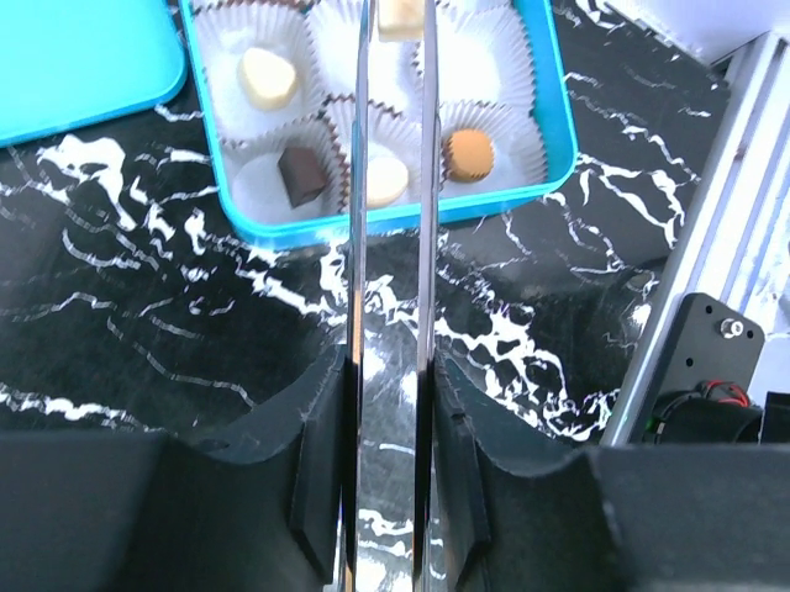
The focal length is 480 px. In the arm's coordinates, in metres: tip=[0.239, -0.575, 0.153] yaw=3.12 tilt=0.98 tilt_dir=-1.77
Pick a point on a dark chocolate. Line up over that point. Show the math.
Dark chocolate: pixel (303, 173)
Where the gripper would land: (390, 362)
Error right in the picture ~ -0.022 m
Error up in the picture ~ 0.095 m
Picture right, in the arm's axes = (cos(yaw), sin(yaw)) = (cos(3.12), sin(3.12)) = (-1.000, 0.022)
Picture up, in the arm's axes = (-sin(yaw), cos(yaw)) = (-0.022, -1.000)
Move = error right * picture right + error up * picture up = -0.022 * (-1.000, 0.022) + 0.095 * (-0.022, -1.000) = (0.020, -0.095) m
New position = tip + move = (0.239, -0.575) + (0.020, -0.095) = (0.259, -0.670) m
Length of the move = sqrt(0.020**2 + (-0.095)**2) = 0.097 m
Already lined up (within 0.02 m)? 0.097 >= 0.02, so no
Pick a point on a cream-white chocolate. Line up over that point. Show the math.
Cream-white chocolate: pixel (267, 74)
Where the gripper would land: (390, 362)
Error right in the picture ~ -0.043 m
Error up in the picture ~ 0.147 m
Picture right, in the arm's axes = (cos(yaw), sin(yaw)) = (cos(3.12), sin(3.12)) = (-1.000, 0.022)
Picture up, in the arm's axes = (-sin(yaw), cos(yaw)) = (-0.022, -1.000)
Move = error right * picture right + error up * picture up = -0.043 * (-1.000, 0.022) + 0.147 * (-0.022, -1.000) = (0.040, -0.148) m
New position = tip + move = (0.239, -0.575) + (0.040, -0.148) = (0.279, -0.723) m
Length of the move = sqrt(0.040**2 + (-0.148)**2) = 0.153 m
Already lined up (within 0.02 m)? 0.153 >= 0.02, so no
